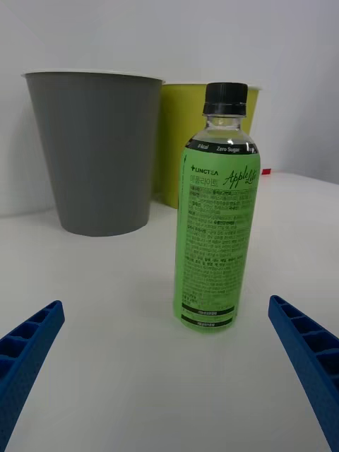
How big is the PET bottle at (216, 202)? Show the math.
Physical size ≈ 19.8 cm
Opposite edges: (204, 330), (228, 83)
Apparent size = √((228 − 204)² + (330 − 83)²) = 248 px
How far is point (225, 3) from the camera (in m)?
0.609
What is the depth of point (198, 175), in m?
0.197
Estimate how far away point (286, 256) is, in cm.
38.9
